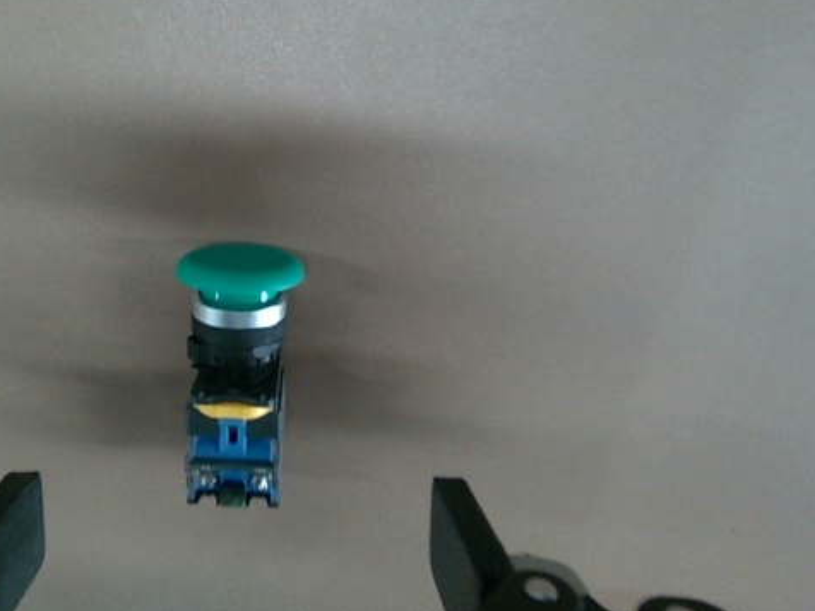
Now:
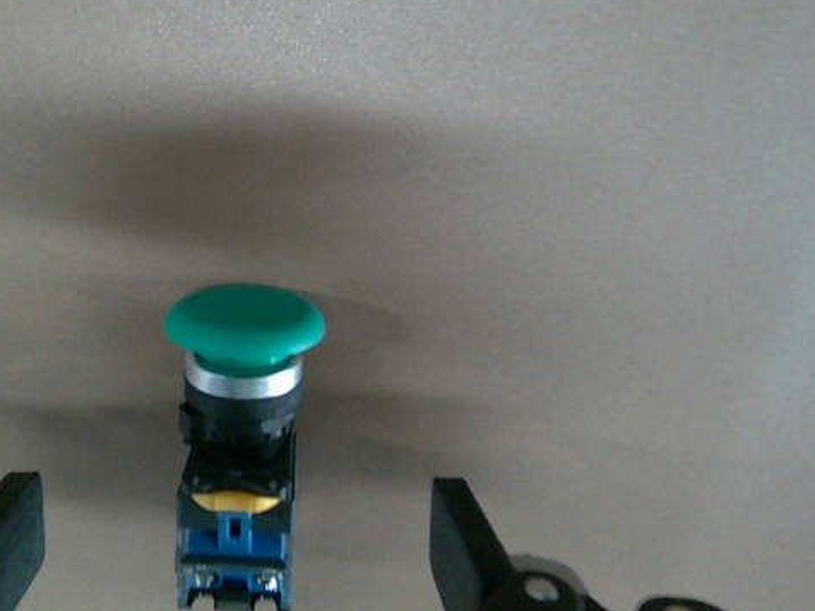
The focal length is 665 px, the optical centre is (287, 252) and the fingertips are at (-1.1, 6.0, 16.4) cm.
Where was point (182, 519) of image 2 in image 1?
[191, 428]
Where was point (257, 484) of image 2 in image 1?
[250, 397]
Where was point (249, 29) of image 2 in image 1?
[241, 34]
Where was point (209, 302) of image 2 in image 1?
[212, 253]
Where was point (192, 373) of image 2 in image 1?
[197, 310]
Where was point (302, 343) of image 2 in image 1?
[287, 282]
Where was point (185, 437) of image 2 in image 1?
[193, 362]
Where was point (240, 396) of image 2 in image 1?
[236, 326]
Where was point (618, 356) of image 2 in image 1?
[575, 332]
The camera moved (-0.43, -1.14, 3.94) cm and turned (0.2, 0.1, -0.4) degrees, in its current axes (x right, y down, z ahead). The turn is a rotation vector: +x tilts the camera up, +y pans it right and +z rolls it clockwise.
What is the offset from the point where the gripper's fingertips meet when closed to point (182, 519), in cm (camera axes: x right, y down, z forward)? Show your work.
In image 1: (191, 428)
Lens distortion: small
Corrected for the turn = (191, 428) rotated by (-0.2, -0.1, 0.4) degrees = (188, 430)
Parallax in y = 430 - 519 = -89 px
Pixels from centre = 430 - 252 = 178 px
Depth = (focal length × move down - pixels from centre × move ahead) / parallax = (665 × (-1.14) - 178 × 3.94) / (-89) = (-758.1 - 701.32) / (-89) = -1459.42 / (-89) = 16.4 cm
Right of the camera = (x - centre x) × depth / focal length = (182 - 287) × 16.4 / 665 = -2.6 cm
Down from the camera = (y - centre y) × depth / focal length = (519 - 252) × 16.4 / 665 = 6.6 cm
From the fingertips = (right, down, depth) - fingertips = (-2.6, 6.6, 16.4) - (-1.1, 6.0, 16.4) = (-1.5, 0.6, 0.0) cm
If I closed now, would that point be between the fingertips? yes
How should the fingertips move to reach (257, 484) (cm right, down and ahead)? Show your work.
In image 1: (250, 397)
Lens distortion: small
Corrected for the turn = (250, 397) rotated by (-0.2, -0.1, 0.4) degrees = (248, 399)
Parallax in y = 399 - 484 = -85 px
Pixels from centre = 399 - 252 = 147 px
Depth = (focal length × move down - pixels from centre × move ahead) / parallax = (665 × (-1.14) - 147 × 3.94) / (-85) = (-758.1 - 579.18) / (-85) = -1337.28 / (-85) = 15.7 cm
Right of the camera = (x - centre x) × depth / focal length = (257 - 287) × 15.7 / 665 = -0.7 cm
Down from the camera = (y - centre y) × depth / focal length = (484 - 252) × 15.7 / 665 = 5.5 cm
From the fingertips = (right, down, depth) - fingertips = (-0.7, 5.5, 15.7) - (-1.1, 6.0, 16.4) = (0.4, -0.5, -0.7) cm
If I closed now, would that point be between the fingertips? yes
